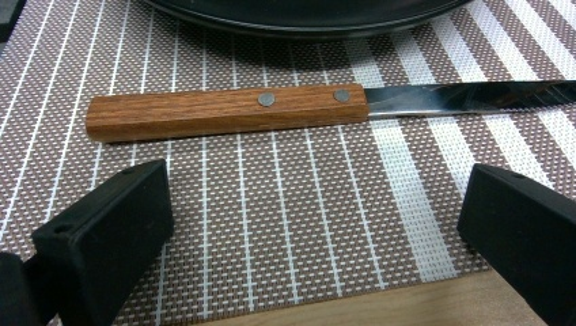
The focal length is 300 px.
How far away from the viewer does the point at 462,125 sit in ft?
0.372

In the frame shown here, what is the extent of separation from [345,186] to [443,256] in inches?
1.44

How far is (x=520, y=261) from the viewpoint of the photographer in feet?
0.216

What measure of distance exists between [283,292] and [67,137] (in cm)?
9.8

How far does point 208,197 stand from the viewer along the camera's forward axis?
0.099 m

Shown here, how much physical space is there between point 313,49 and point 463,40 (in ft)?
0.234

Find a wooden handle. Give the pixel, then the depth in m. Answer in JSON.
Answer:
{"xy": [226, 110], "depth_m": 0.102}

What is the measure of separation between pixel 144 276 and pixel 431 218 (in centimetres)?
9.1

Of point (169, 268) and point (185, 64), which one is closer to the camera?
point (169, 268)

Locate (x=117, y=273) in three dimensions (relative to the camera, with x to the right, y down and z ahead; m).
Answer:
(-0.036, 0.023, 0.062)

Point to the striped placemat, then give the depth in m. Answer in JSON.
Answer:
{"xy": [306, 204], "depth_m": 0.098}

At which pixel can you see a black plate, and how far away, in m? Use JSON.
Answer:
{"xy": [306, 18], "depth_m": 0.118}

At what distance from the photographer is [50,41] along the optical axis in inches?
5.33

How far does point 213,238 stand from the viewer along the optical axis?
93mm

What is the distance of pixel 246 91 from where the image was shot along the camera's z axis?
10.6 centimetres

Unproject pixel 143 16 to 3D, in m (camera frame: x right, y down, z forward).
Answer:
(-0.071, -0.072, 0.144)

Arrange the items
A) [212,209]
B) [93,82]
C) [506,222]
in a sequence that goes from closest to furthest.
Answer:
[506,222] < [212,209] < [93,82]

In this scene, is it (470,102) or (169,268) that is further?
(470,102)

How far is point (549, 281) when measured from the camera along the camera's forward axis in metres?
0.060

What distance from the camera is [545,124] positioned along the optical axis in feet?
0.374
